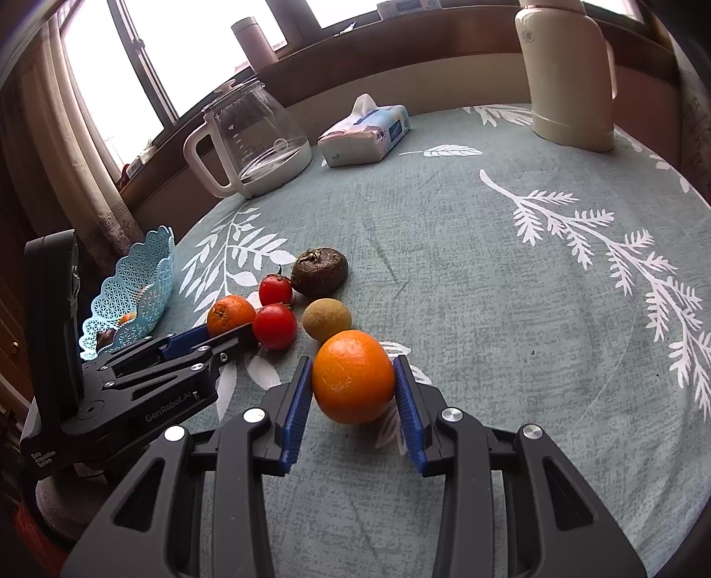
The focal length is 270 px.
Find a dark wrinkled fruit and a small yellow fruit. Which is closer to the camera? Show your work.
Dark wrinkled fruit: at (319, 271), depth ≈ 18.7 cm
Small yellow fruit: at (327, 318), depth ≈ 15.3 cm
Comparison: 15.3 < 18.7
Answer: small yellow fruit
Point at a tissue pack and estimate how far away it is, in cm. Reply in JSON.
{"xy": [364, 137], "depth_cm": 31.0}
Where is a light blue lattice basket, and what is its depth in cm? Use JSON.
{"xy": [122, 298], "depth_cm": 32.2}
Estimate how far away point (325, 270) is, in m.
0.188
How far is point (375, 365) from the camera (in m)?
0.106
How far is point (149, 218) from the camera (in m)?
0.810
